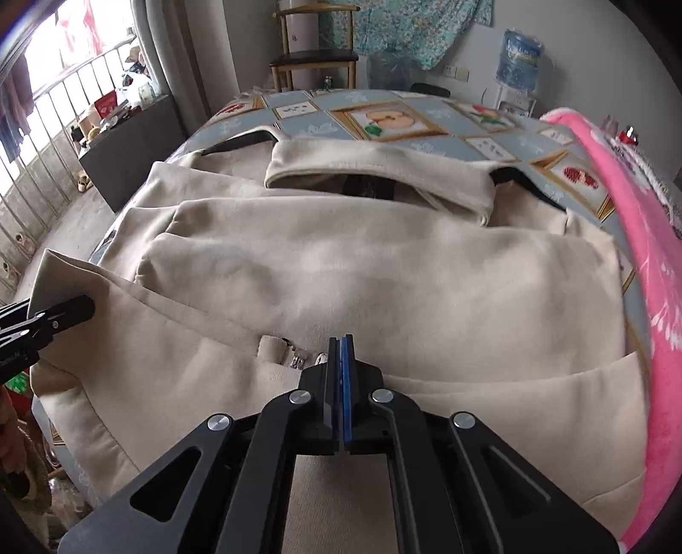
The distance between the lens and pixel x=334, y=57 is 865 mm.
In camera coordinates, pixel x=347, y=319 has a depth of 143 mm.
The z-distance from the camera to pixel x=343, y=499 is 85 mm.
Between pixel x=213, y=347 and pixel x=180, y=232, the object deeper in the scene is pixel x=180, y=232.
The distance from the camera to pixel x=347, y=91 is 379 mm.
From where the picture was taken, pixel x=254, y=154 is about 241 mm away.
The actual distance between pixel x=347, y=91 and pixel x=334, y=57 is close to 839 mm.
